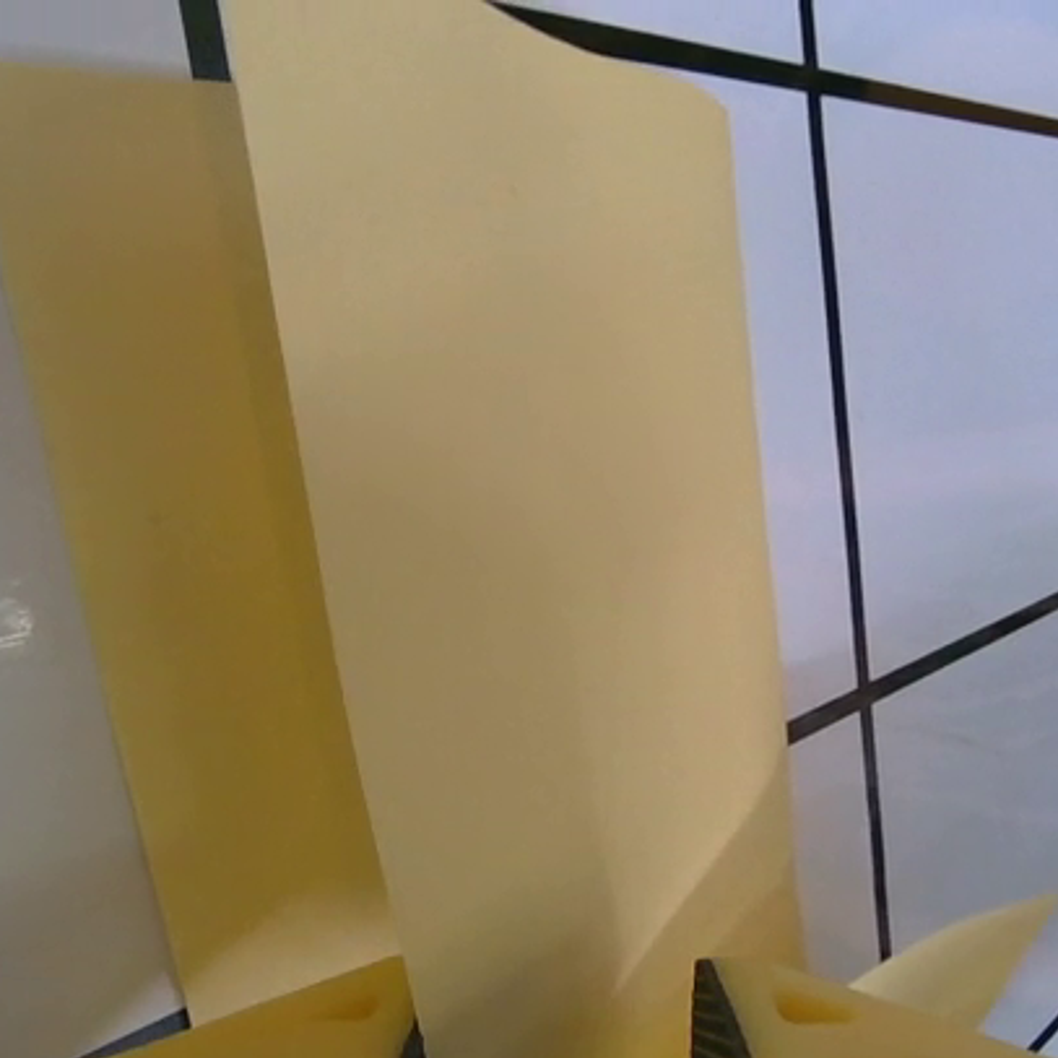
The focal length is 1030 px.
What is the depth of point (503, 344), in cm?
11.8
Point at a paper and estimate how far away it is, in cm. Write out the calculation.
Position in the image: (115, 183)
Edges: (71, 543), (303, 487)
Apparent span = √((303 - 71)² + (543 - 487)²) = 239 px
True span ≈ 2.3 cm
Depth = focal length · true span / apparent span = 1030 · 2.3 / 239 = 9.9 cm
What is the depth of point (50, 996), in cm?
9.3
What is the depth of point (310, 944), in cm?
11.0
